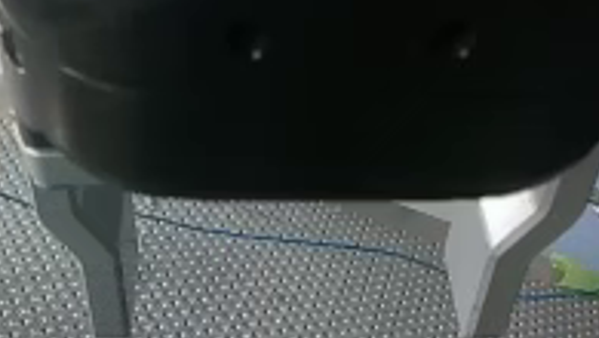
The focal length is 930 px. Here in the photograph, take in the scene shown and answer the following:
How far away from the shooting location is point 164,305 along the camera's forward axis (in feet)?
2.717

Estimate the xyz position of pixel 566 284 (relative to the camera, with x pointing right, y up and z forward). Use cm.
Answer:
(30.0, -13.1, 107.2)

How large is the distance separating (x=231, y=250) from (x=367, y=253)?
0.518 ft

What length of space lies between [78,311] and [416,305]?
1.144ft

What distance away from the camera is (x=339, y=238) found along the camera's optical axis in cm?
102.3

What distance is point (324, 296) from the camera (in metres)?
0.914

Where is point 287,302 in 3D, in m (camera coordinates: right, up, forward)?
(-0.011, -0.127, 0.886)

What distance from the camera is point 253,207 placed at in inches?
40.43

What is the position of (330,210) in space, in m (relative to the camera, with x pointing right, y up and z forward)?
(0.035, -0.047, 1.068)

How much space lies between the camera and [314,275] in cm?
94.3

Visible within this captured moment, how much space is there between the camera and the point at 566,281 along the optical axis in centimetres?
107.4

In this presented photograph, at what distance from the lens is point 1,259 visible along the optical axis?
32.16 inches

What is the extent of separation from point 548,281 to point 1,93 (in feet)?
2.185

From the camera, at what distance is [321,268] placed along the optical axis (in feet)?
3.143

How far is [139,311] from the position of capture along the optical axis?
31.85 inches
